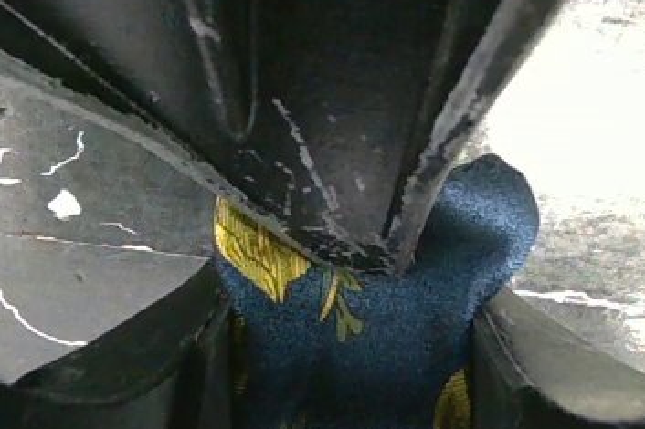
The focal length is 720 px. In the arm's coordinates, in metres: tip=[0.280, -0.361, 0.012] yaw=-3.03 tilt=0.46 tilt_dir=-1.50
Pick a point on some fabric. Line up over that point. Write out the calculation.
Fabric: pixel (351, 360)
Going straight down, the gripper lands at: (358, 248)
Error right in the image ~ -0.001 m
Error up in the image ~ 0.009 m (as if seen from straight overhead; perspective puts the point's pixel below the landing spot)
Image right, in the arm's axes = (cos(yaw), sin(yaw)) = (cos(-3.03), sin(-3.03)) = (-0.994, -0.111)
Image up, in the arm's axes = (-sin(yaw), cos(yaw)) = (0.111, -0.994)
Move = error right * image right + error up * image up = -0.001 * (-0.994, -0.111) + 0.009 * (0.111, -0.994) = (0.002, -0.009) m
New position = tip + move = (0.280, -0.361) + (0.002, -0.009) = (0.282, -0.370) m
Length of the move = sqrt(0.002**2 + (-0.009)**2) = 0.009 m
Lined up before moving (within 0.02 m)? 0.009 < 0.02, so yes
